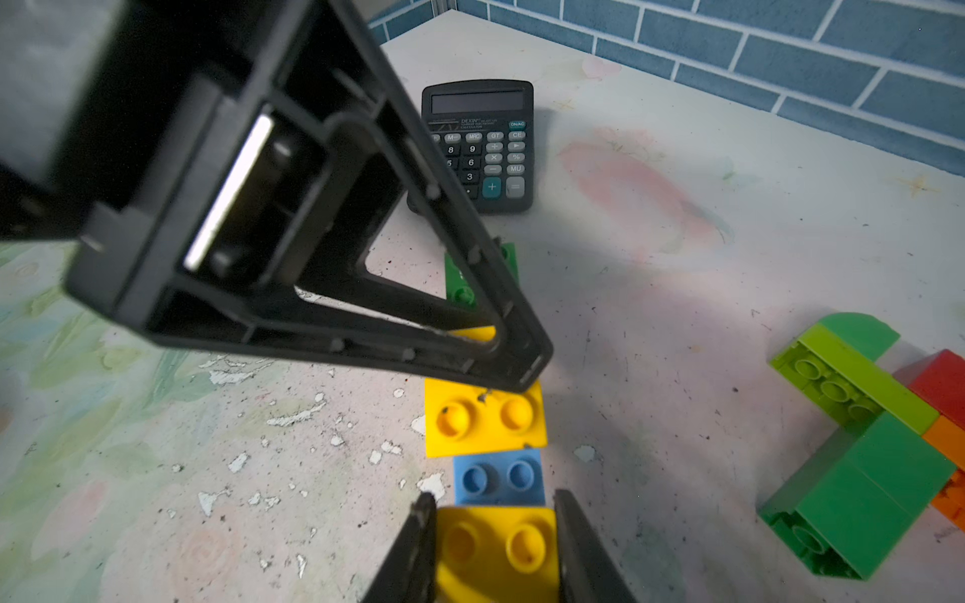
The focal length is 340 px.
If the items were listed from top to bottom as they appear in the image, would the yellow end brick at (x=496, y=554) come after the black calculator at (x=481, y=145)?
Yes.

Would a depth camera at this viewpoint give the yellow end brick at (x=496, y=554) a greater depth reading than the black calculator at (x=481, y=145)?
No.

